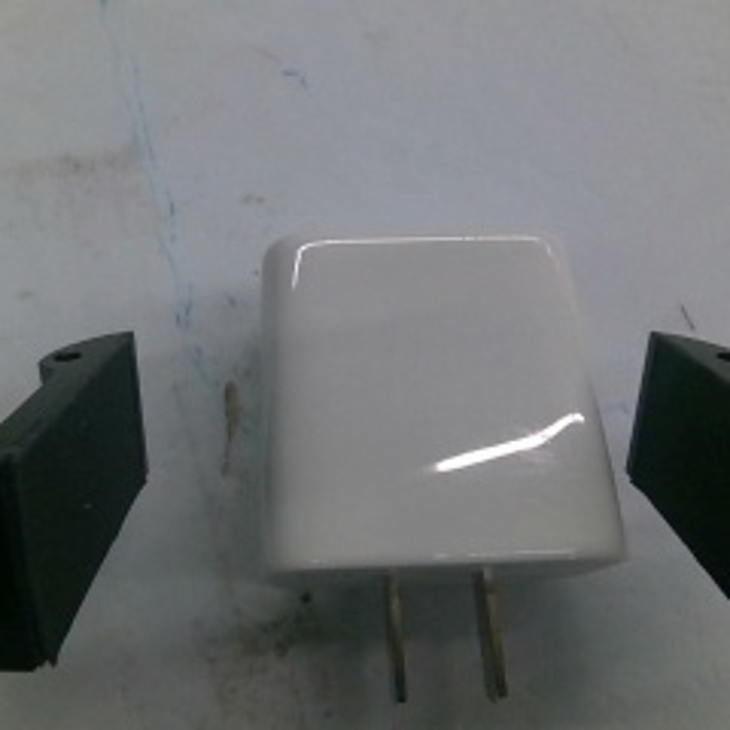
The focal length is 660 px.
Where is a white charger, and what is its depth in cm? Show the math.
Pixel: (439, 463)
Opposite edges: (268, 471), (605, 467)
Size in pixels = √((605 − 268)² + (471 − 467)²) = 337 px
Actual size ≈ 4.4 cm
Depth = focal length × actual size ÷ size in pixels = 660 × 4.4 ÷ 337 = 8.6 cm
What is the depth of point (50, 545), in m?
0.069
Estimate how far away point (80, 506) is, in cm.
7.7
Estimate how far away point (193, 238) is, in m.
0.132
